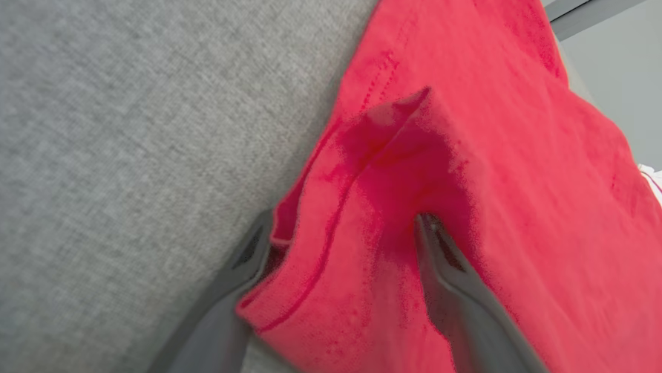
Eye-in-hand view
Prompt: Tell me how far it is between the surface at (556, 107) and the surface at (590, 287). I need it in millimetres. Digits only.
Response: 107

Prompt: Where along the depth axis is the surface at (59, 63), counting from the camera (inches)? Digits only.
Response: 2.9

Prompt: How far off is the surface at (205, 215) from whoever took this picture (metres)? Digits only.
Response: 0.085

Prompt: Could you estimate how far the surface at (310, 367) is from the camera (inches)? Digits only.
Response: 3.5

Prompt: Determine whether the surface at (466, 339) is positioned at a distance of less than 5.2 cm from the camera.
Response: no

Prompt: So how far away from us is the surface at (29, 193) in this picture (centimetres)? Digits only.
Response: 6.8

